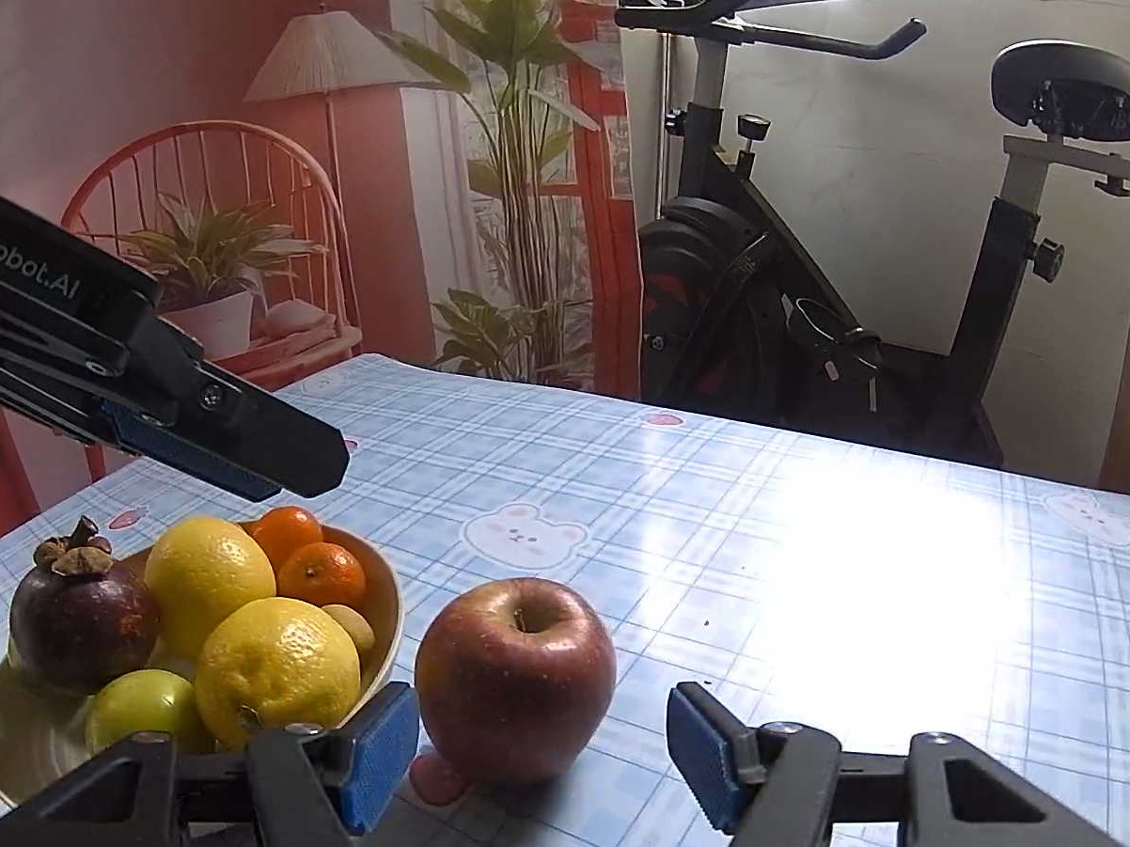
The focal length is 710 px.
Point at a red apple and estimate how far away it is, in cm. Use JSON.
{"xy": [515, 677], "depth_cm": 19.4}
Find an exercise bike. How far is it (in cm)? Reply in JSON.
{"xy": [825, 325], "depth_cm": 83.5}
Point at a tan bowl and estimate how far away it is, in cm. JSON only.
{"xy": [387, 598], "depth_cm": 27.1}
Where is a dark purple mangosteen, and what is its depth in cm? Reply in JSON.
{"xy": [82, 616], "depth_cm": 20.6}
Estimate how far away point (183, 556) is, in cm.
25.3
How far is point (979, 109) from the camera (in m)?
0.887
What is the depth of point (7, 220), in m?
0.092
